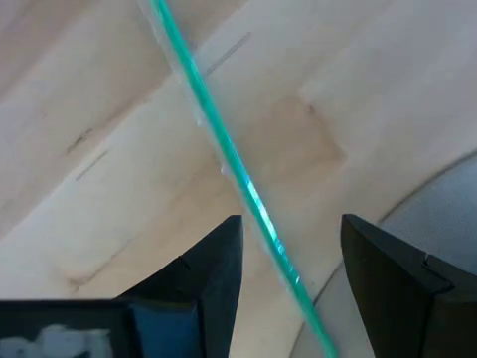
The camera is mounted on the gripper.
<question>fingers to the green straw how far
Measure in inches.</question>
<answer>My estimate: 2.5 in.</answer>
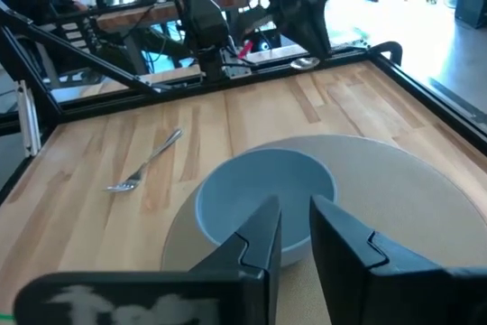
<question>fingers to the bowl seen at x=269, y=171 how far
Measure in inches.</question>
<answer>My estimate: 10.1 in.</answer>
